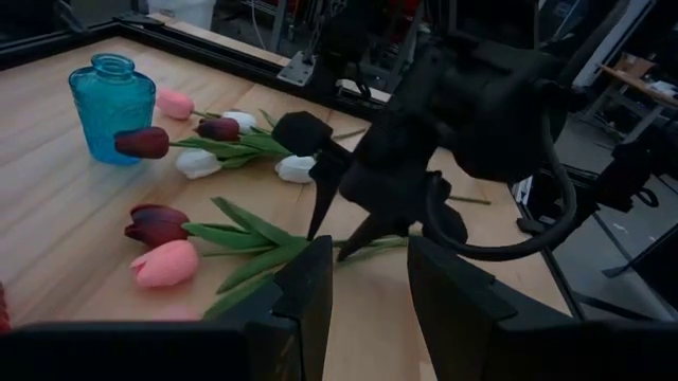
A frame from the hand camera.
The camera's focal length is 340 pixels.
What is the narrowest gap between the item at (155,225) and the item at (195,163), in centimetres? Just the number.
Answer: 8.2
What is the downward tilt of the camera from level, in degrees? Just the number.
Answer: 36
